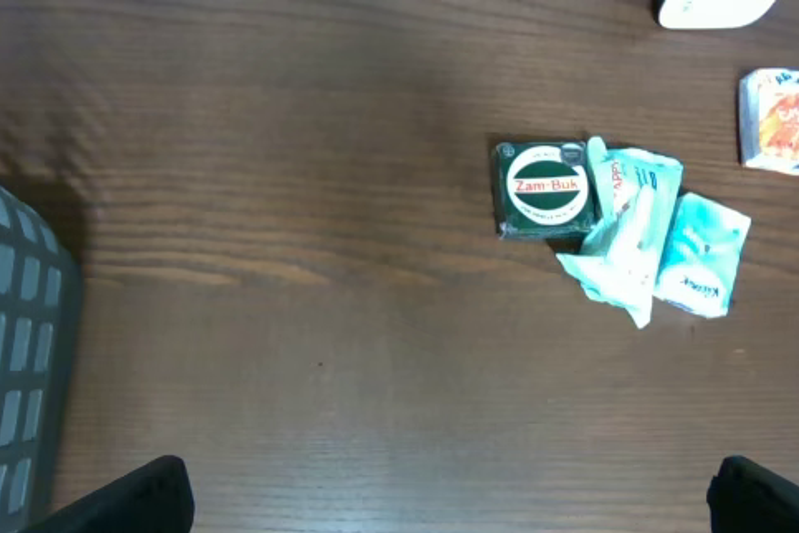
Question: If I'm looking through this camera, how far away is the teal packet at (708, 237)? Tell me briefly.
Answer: The camera is separated from the teal packet at (708, 237) by 36.2 centimetres.

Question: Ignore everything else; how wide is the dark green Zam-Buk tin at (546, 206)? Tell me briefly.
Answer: The real width of the dark green Zam-Buk tin at (546, 206) is roughly 6.4 centimetres.

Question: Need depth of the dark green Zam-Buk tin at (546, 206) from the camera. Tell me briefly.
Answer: The dark green Zam-Buk tin at (546, 206) sits 36.0 centimetres from the camera.

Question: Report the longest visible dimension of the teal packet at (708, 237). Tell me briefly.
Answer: End to end, the teal packet at (708, 237) spans about 7.8 centimetres.

